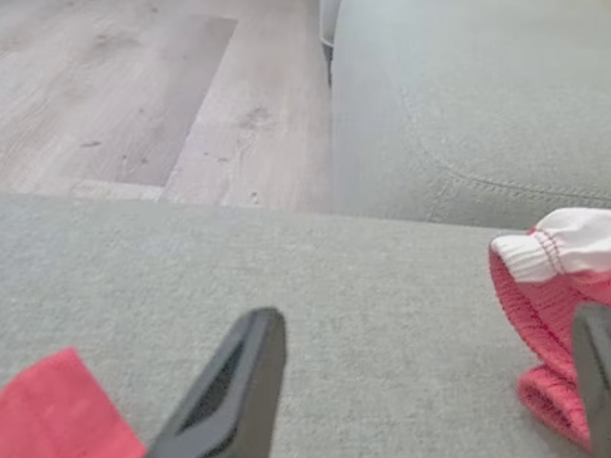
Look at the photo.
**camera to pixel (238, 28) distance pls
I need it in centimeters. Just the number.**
218.2

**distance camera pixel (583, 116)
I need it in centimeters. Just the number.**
62.0

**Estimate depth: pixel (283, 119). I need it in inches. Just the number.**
60.9

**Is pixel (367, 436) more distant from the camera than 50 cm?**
no

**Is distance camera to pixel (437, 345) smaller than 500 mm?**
yes

